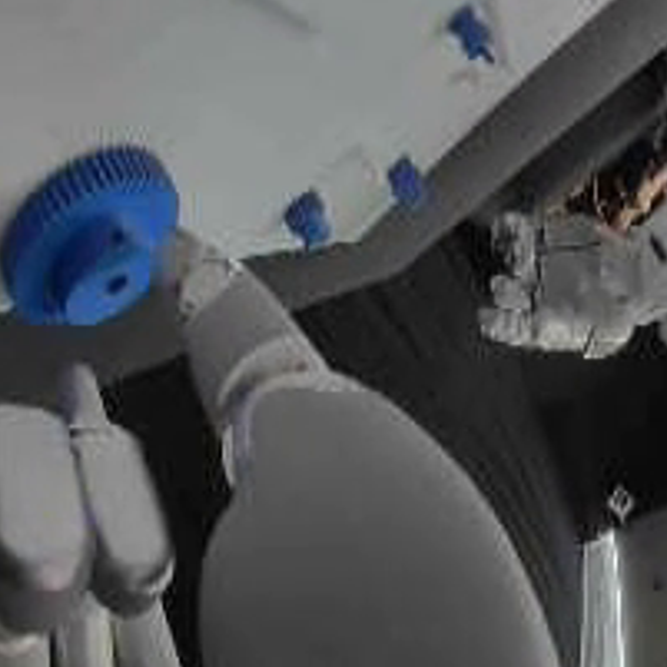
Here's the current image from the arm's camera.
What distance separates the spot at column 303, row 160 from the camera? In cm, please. 21.6 centimeters
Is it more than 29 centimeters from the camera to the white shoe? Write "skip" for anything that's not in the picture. skip
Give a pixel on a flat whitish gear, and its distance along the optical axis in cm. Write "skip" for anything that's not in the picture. skip
